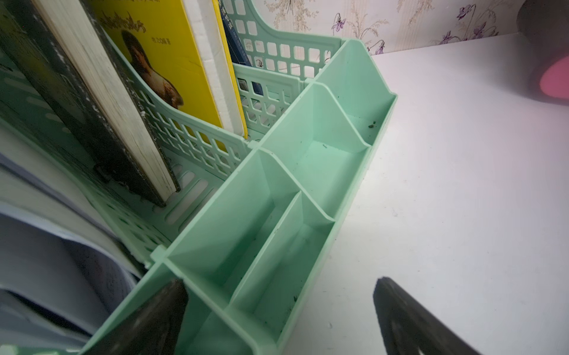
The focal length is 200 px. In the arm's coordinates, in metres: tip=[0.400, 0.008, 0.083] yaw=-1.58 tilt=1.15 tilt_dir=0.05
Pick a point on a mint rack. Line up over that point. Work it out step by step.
Mint rack: pixel (241, 234)
Spot straight below the gripper: (293, 309)
Error right in the image ≈ -0.035 m
Error up in the image ≈ 0.043 m
Image right, in the arm's axes = (cos(yaw), sin(yaw)) = (cos(-1.58), sin(-1.58)) = (-0.009, -1.000)
Image up, in the arm's axes = (-sin(yaw), cos(yaw)) = (1.000, -0.009)
Move = error right · image right + error up · image up = -0.035 · (-0.009, -1.000) + 0.043 · (1.000, -0.009) = (0.043, 0.035) m
Goal = tip + move = (0.400, 0.008) + (0.043, 0.035) = (0.443, 0.043) m
Length of the move = √(0.043² + 0.035²) = 0.055 m
Lined up before the move (within 0.02 m)? 0.055 ≥ 0.02, so no
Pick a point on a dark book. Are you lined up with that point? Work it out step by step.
Dark book: pixel (54, 40)
Spot straight below the gripper: (293, 309)
Error right in the image ≈ -0.123 m
Error up in the image ≈ 0.110 m
Image right, in the arm's axes = (cos(yaw), sin(yaw)) = (cos(-1.58), sin(-1.58)) = (-0.009, -1.000)
Image up, in the arm's axes = (-sin(yaw), cos(yaw)) = (1.000, -0.009)
Move = error right · image right + error up · image up = -0.123 · (-0.009, -1.000) + 0.110 · (1.000, -0.009) = (0.111, 0.122) m
Goal = tip + move = (0.400, 0.008) + (0.111, 0.122) = (0.511, 0.130) m
Length of the move = √(0.111² + 0.122²) = 0.165 m
Lined up (within 0.02 m)? 0.165 ≥ 0.02, so no
